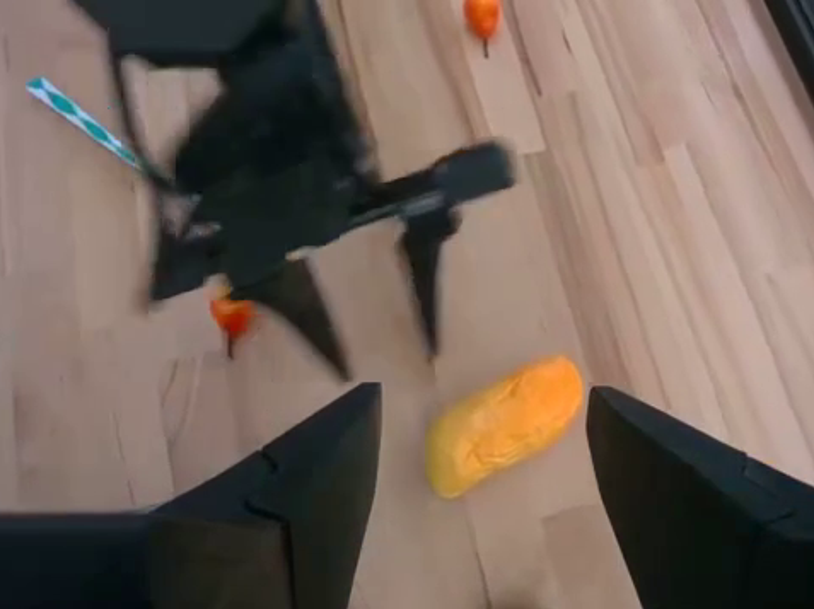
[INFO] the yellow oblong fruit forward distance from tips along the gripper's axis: 0.20 m
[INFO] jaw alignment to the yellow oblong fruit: right 0.03 m, then down 0.13 m
